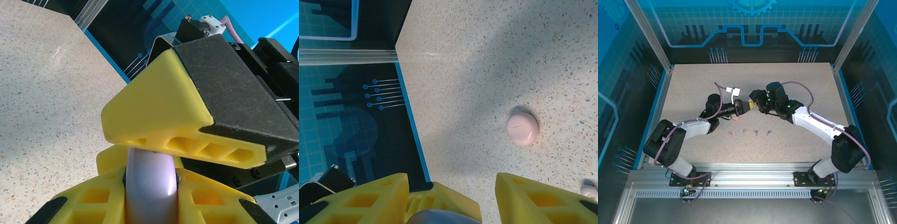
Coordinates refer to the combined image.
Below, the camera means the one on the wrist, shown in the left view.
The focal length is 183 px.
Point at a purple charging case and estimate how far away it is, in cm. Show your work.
Pixel: (152, 192)
Endpoints: (125, 185), (177, 185)
Size in the image = 177 − 125 = 52 px
Physical size ≈ 1.9 cm
Distance from the camera = focal length × physical size ÷ size in the image = 183 × 1.9 ÷ 52 = 6.7 cm
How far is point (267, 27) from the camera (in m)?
0.560
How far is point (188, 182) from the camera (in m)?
0.072
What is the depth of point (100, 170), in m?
0.108
